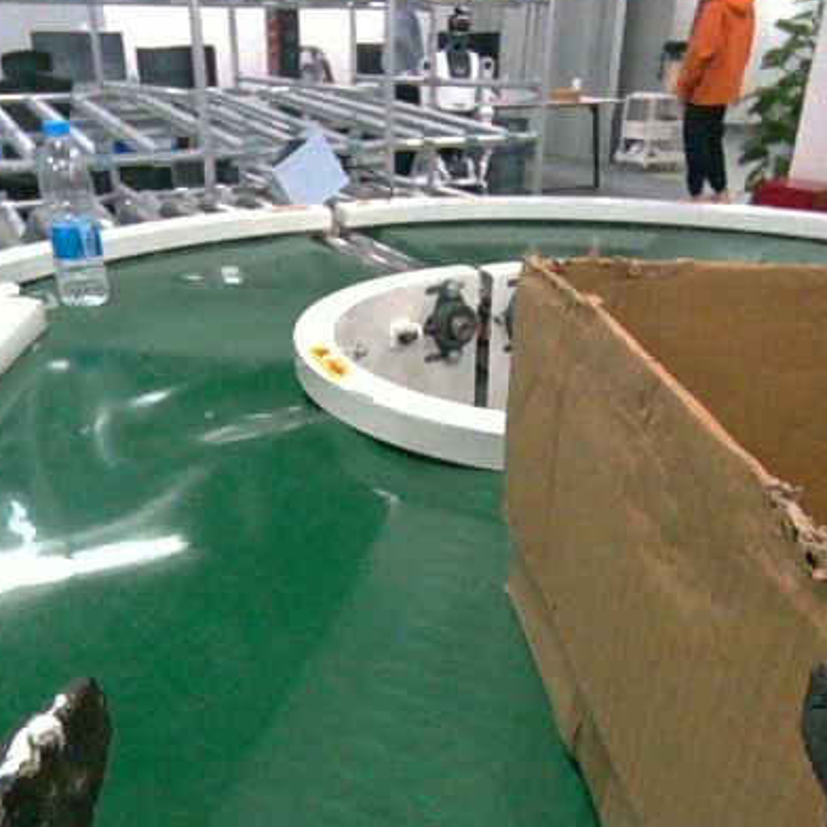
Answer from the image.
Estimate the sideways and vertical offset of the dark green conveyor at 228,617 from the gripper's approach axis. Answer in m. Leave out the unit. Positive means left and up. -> (+0.102, -0.239)
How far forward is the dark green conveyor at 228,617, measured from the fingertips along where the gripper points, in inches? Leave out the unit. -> 12.8
